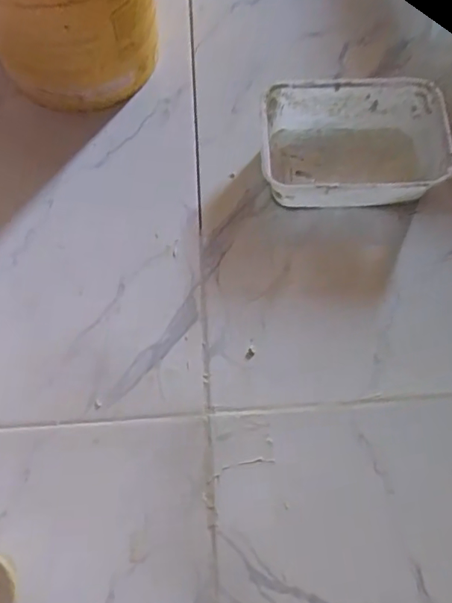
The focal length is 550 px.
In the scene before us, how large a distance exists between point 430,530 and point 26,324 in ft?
1.254

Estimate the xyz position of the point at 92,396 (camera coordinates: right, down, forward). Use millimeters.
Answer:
(-114, 81, 472)

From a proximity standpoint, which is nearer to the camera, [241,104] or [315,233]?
[315,233]

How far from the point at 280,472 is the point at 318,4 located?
0.560 m

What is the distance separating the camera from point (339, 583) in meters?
0.416

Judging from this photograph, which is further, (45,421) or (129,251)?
(129,251)

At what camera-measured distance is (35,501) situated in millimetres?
442

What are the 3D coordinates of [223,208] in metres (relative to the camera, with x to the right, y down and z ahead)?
(-0.002, -0.091, 0.544)

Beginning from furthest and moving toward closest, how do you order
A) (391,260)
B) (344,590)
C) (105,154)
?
(105,154) > (391,260) > (344,590)

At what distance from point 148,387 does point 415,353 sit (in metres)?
0.236

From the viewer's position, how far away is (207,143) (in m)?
0.575

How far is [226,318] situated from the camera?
49.4 centimetres

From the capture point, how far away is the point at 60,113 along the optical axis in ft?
1.967

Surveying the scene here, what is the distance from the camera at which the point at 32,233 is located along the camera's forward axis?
1.745 ft

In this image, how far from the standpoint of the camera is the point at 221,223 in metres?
0.537

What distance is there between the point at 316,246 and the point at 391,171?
107mm

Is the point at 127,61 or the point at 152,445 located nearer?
the point at 152,445

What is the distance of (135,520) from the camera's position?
1.430 feet

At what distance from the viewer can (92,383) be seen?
477 mm

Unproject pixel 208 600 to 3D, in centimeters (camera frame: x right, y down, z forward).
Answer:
(-1.3, 22.5, 41.4)

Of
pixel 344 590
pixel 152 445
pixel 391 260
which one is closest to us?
pixel 344 590

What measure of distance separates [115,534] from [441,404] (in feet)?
0.941

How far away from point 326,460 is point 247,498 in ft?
0.233
